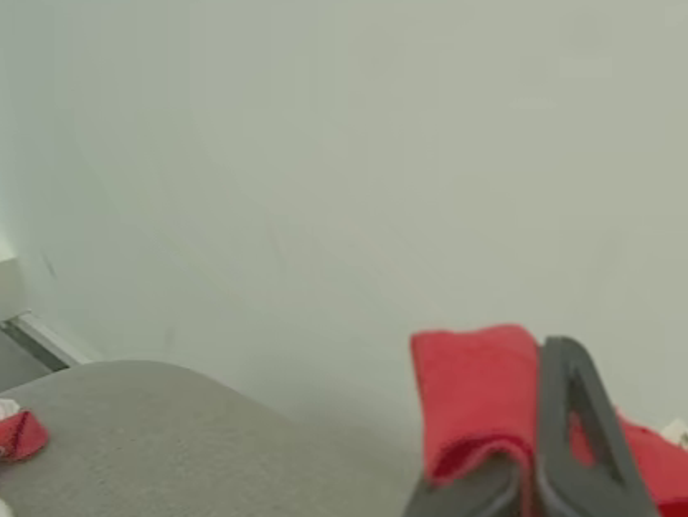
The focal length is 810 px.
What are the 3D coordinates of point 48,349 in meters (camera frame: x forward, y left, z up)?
(1.199, 0.381, -0.125)

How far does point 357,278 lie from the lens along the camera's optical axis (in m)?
0.647

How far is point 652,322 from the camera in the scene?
442 millimetres

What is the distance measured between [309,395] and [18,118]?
1.708ft

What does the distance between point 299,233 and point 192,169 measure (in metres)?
0.148

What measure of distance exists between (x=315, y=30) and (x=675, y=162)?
294 millimetres

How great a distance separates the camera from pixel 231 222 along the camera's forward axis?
2.507 feet

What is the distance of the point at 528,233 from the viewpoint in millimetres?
500

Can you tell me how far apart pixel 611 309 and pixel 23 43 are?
749 mm

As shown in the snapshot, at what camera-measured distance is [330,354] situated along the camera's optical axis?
0.704m

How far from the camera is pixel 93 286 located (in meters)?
1.035

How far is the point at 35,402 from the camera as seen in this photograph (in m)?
0.579

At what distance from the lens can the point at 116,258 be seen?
966 mm

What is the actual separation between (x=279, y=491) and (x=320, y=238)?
254 mm

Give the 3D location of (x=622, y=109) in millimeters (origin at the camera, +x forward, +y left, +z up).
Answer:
(427, -149, 83)

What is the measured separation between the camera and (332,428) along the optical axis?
28.84 inches

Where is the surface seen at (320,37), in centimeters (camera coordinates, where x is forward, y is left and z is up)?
(60.6, 1.2, 15.4)

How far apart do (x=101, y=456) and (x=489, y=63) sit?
32.3cm
